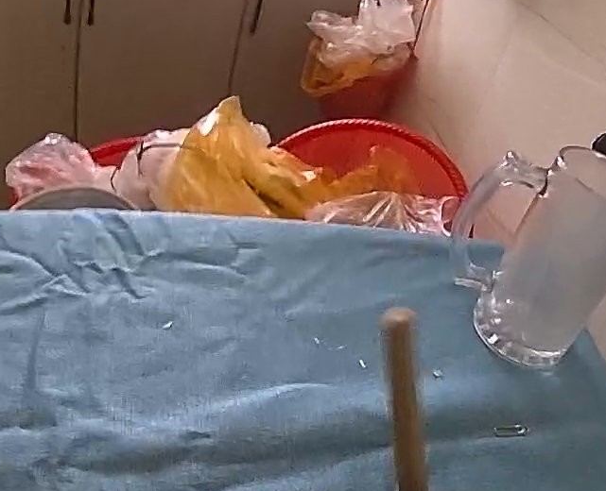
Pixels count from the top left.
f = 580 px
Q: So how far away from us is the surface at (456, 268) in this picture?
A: 41.5 centimetres.
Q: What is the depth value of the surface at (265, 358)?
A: 35.8 centimetres.
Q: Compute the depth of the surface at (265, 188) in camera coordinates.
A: 76.4 centimetres.
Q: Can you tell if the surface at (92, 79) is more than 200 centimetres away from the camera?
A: No.
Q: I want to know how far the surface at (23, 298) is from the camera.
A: 35.8 centimetres.
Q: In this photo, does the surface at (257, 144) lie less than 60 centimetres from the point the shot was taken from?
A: No.
